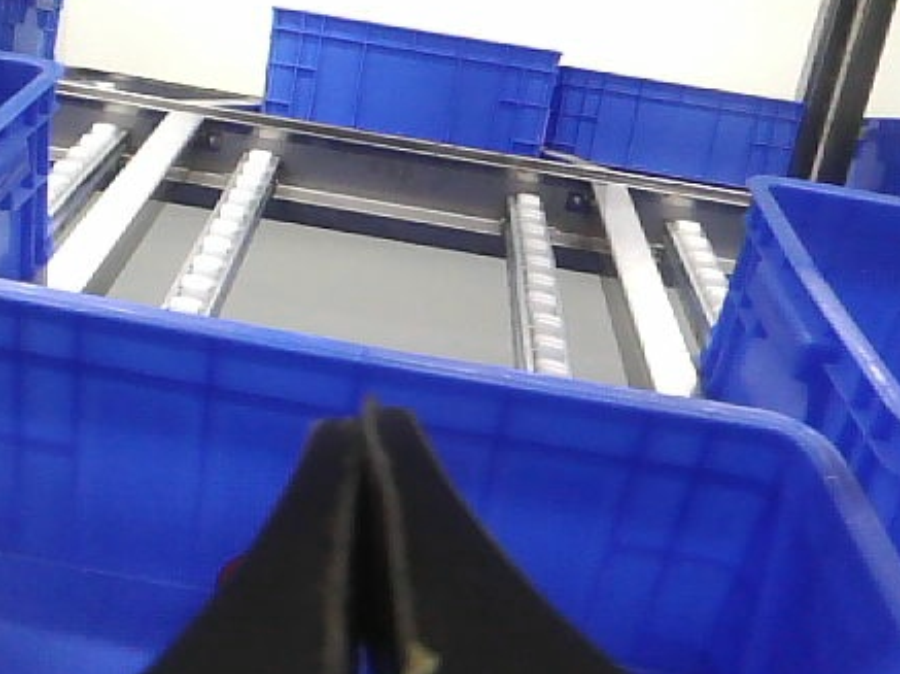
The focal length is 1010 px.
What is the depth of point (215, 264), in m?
0.888
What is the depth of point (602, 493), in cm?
48.8
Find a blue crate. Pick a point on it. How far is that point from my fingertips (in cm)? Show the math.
Where the fingertips would meet: at (369, 492), depth ≈ 11.7 cm
Blue crate: at (353, 73), depth ≈ 153.4 cm
Forward = object depth - fingertip depth = 153.4 - 11.7 = 141.7 cm
Right of the fingertips ≈ 1.1 cm
Down from the fingertips ≈ -24.5 cm
Straight-line distance = √(forward² + right² + down²) = √(141.7² + 1.1² + (-24.5)²) = 143.8 cm
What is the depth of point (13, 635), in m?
0.498
